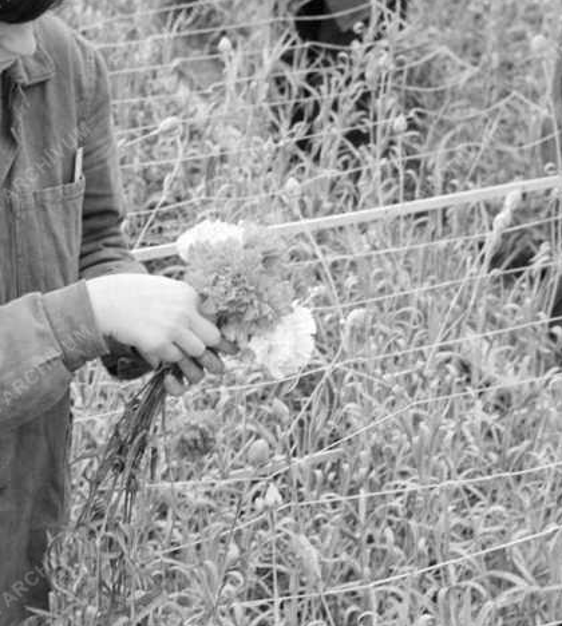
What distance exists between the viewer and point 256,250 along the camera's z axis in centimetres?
194

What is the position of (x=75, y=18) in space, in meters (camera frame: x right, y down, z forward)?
(-0.44, -0.63, 4.11)

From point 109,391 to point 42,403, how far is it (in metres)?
1.04

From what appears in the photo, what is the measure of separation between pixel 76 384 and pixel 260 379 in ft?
0.94

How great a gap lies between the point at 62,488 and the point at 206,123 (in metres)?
1.52

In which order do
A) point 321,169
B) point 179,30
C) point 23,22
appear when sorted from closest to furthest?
point 23,22, point 321,169, point 179,30

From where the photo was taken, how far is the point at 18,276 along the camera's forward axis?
2.01 meters

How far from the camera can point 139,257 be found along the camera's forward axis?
8.83 feet

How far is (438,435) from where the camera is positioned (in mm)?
2770

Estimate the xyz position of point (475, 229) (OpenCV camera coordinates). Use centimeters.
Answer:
(32, -14, 323)

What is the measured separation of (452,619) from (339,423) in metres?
0.48

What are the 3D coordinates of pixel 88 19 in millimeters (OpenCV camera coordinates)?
(-409, -626, 4122)

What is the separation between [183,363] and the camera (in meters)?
1.92

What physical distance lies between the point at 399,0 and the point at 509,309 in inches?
47.5

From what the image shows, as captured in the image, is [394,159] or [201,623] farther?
[394,159]

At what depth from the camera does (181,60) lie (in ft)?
12.6

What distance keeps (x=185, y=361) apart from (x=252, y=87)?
209 cm

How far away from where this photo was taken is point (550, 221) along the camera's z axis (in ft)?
10.9

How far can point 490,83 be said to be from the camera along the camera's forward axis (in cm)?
425

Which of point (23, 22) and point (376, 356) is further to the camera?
point (376, 356)

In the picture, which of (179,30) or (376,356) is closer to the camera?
(376,356)

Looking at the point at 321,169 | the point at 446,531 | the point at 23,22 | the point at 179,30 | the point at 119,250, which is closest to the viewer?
the point at 23,22

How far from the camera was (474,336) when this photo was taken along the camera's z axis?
2.86 meters
